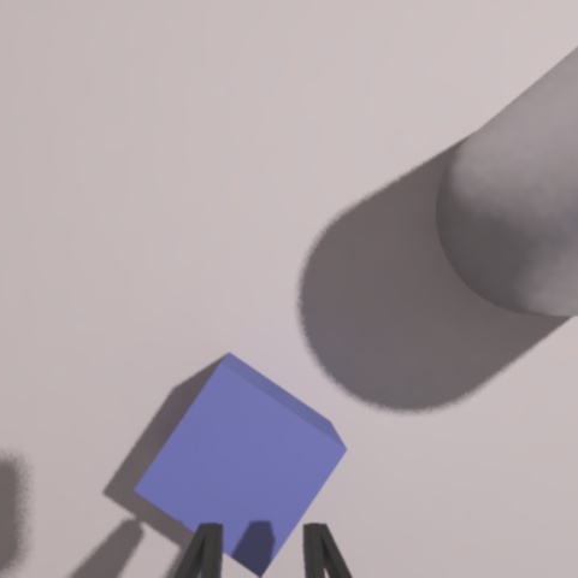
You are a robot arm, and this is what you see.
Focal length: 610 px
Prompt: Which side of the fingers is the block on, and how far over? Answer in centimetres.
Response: 0.5cm left.

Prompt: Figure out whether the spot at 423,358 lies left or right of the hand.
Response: Right.

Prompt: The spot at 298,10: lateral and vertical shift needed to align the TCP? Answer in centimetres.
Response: 1.2cm right; 11.3cm up.

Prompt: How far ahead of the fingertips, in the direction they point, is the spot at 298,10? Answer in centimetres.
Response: Approximately 12.5cm.

